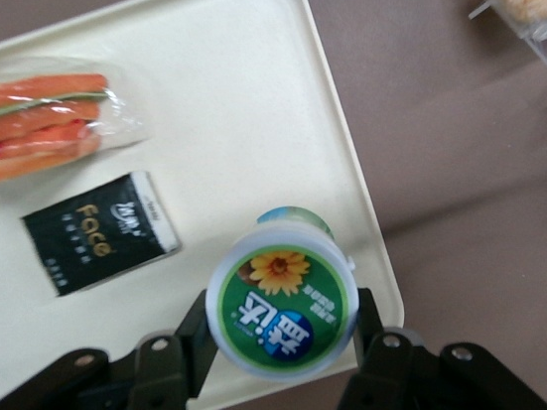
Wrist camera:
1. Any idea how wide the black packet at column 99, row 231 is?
5.2 cm
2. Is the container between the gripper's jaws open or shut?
The container is shut.
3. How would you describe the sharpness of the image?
Slightly soft.
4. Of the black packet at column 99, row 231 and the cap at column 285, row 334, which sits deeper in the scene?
the black packet
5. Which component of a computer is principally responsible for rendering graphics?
The graphics processing unit.
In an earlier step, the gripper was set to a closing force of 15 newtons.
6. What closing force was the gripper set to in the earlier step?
15 newtons.
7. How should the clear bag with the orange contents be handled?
Gently, without squeezing it.
